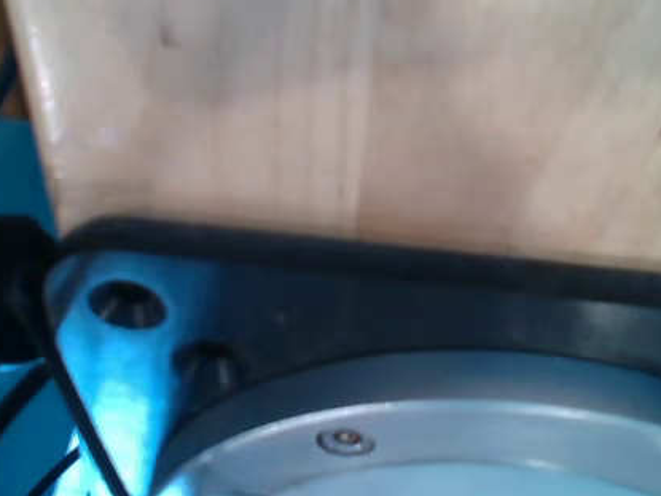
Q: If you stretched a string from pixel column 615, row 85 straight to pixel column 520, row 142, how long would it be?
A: ~1.3 centimeters
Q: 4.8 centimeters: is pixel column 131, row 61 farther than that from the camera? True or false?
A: true
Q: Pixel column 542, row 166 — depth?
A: I'd estimate 12.5 centimeters.
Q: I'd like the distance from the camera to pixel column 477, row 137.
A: 12.2 centimeters.
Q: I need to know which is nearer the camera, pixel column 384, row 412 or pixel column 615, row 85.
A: Pixel column 615, row 85, it seems.
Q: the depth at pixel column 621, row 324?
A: It's about 13.7 centimeters away.
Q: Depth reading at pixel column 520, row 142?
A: 12.2 centimeters or so.
